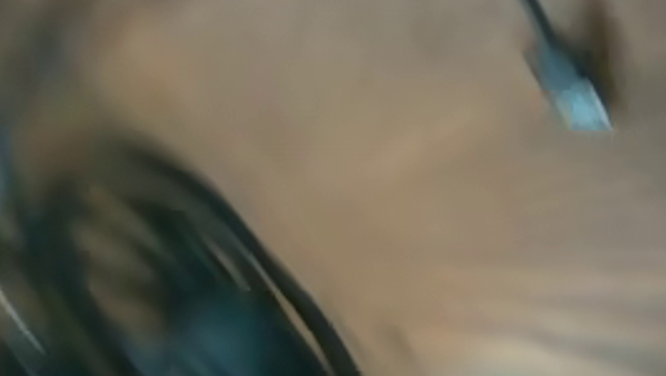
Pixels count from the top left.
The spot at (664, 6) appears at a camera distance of 0.166 m.
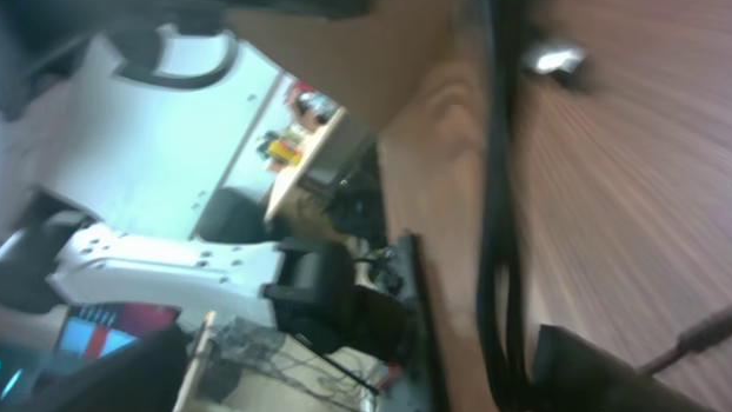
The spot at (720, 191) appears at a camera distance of 0.228 m.
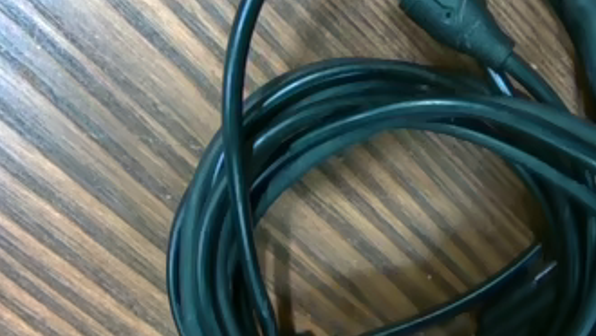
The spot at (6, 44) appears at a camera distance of 0.125 m.
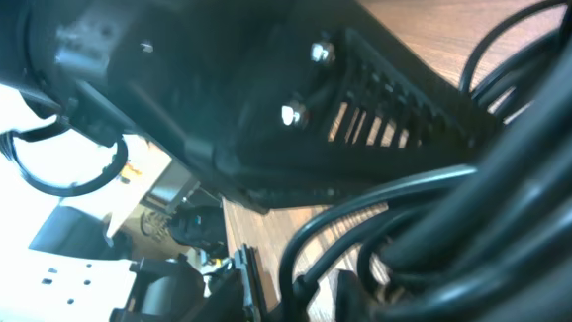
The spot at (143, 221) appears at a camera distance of 2.310 m.
